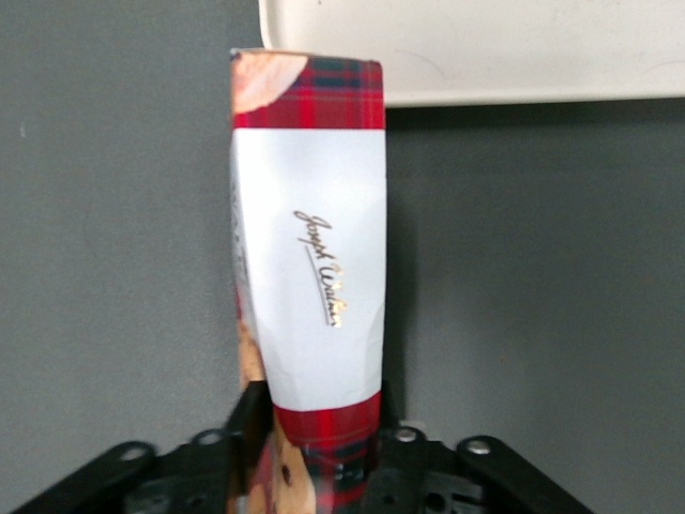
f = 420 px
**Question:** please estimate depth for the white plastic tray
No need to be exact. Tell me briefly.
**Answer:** The distance from the camera to the white plastic tray is 17 cm.

